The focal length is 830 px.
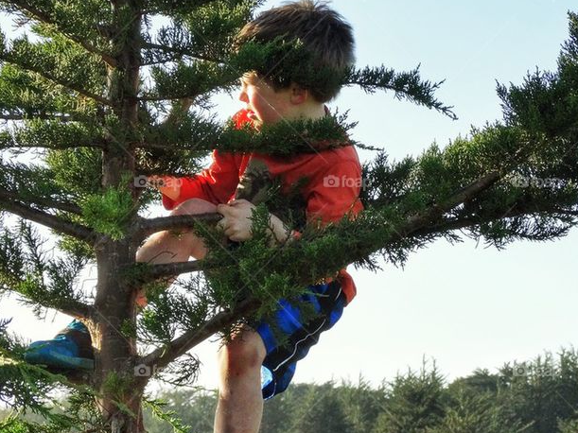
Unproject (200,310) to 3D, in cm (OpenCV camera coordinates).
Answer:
(-40, 42, 373)

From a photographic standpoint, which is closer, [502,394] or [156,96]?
[156,96]

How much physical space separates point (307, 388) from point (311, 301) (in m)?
39.6

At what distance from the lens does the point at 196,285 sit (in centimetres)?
371

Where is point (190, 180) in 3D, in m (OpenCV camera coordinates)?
(-0.58, -0.22, 5.00)

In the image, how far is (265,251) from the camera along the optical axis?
365cm

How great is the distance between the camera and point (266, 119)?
475 centimetres

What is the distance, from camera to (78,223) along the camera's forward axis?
4.73 metres

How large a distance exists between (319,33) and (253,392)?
2064mm

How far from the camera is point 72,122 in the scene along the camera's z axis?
455cm

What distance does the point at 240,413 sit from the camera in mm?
4092

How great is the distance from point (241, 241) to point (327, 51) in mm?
1273

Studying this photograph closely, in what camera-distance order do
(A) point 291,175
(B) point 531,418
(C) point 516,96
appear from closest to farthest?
1. (C) point 516,96
2. (A) point 291,175
3. (B) point 531,418

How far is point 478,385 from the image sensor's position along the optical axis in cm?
4124

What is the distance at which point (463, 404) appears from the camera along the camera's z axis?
33.4 m

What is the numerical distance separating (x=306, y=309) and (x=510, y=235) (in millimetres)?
1120

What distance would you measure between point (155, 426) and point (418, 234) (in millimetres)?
35062

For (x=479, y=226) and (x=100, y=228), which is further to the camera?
(x=479, y=226)

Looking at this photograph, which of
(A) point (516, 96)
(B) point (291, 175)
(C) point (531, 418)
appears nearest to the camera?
(A) point (516, 96)

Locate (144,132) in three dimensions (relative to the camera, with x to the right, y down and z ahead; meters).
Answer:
(-0.75, -0.43, 4.39)

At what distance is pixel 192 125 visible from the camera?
426 centimetres

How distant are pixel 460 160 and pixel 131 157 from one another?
70.0 inches
